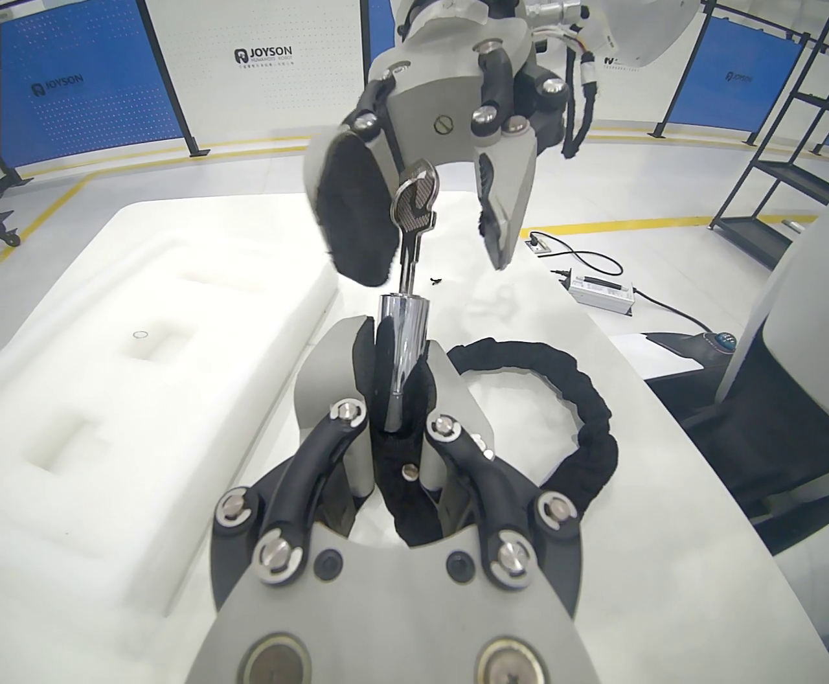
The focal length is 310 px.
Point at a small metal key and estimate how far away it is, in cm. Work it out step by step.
Location: (412, 203)
Edge pixels: (395, 225), (432, 228)
Apparent span = √((432 - 395)² + (228 - 225)²) = 37 px
Real span ≈ 1.4 cm
Distance from the camera = focal length · real span / apparent span = 310 · 1.4 / 37 = 11.7 cm
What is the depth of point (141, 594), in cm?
13.6
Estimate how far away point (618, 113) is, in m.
2.937
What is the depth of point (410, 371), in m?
0.107
